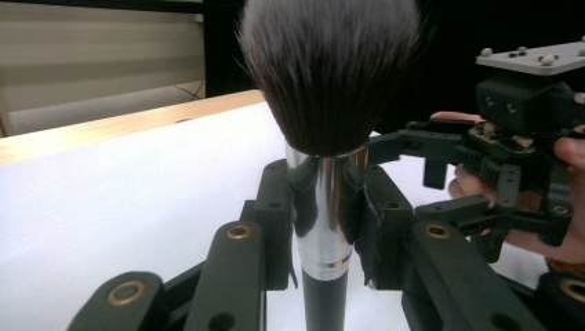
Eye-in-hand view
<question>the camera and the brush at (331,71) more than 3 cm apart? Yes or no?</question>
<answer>yes</answer>
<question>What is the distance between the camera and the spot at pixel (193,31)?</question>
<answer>approx. 163.1 cm</answer>
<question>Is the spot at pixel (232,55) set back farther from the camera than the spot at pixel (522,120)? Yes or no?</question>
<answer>yes</answer>
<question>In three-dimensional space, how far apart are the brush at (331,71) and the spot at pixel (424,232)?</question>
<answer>approx. 4.3 cm</answer>
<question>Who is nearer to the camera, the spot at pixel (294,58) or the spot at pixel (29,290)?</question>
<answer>the spot at pixel (294,58)</answer>
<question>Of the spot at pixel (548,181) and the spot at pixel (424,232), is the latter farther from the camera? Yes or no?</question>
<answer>no</answer>
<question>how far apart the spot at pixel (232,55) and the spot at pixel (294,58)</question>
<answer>approx. 143.8 cm</answer>
